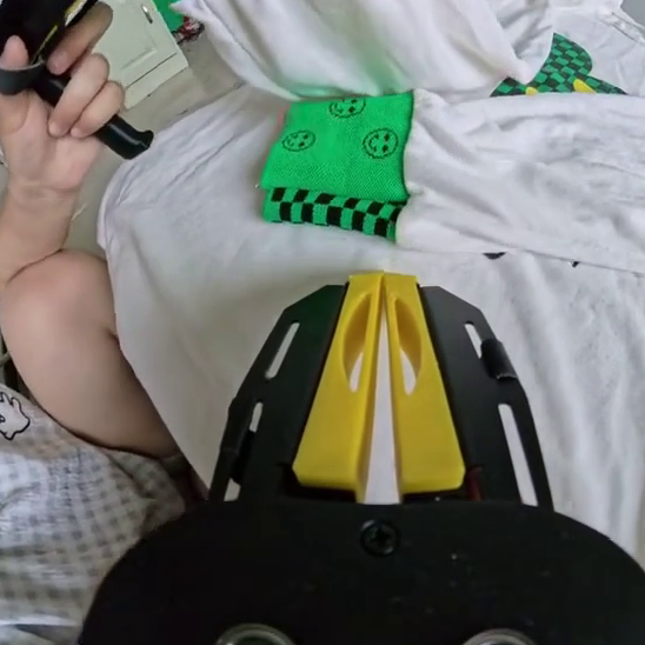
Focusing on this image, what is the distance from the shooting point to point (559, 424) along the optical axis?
0.545ft

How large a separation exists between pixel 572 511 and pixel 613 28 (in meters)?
0.650

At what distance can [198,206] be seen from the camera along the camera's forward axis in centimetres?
30.4

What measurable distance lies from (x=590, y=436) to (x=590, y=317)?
8.0 cm

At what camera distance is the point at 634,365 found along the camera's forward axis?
15.6 cm

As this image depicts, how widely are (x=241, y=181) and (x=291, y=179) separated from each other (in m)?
0.070

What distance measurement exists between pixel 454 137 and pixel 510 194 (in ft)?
0.213

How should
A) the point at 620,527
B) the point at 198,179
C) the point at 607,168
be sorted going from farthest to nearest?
the point at 198,179, the point at 607,168, the point at 620,527

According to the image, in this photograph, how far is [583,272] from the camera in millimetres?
185

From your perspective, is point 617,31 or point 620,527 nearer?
point 620,527

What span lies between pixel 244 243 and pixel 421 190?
5.93 inches

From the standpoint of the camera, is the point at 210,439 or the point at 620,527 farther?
the point at 210,439

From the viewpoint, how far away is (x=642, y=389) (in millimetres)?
151

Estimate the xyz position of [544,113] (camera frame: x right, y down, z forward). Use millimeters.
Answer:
(203, -195, 224)

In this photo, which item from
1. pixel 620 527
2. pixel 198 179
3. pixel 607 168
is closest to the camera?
pixel 620 527

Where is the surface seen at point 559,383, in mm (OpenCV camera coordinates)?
(146, 42, 173)

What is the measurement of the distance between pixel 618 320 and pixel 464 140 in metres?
0.181

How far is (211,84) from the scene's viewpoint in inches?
60.40

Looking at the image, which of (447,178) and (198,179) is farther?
(198,179)

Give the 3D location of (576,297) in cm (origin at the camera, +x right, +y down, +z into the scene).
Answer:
(17.2, -1.4, 18.3)

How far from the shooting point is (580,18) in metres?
0.263

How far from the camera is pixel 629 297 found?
16.8cm

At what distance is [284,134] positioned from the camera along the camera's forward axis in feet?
0.883
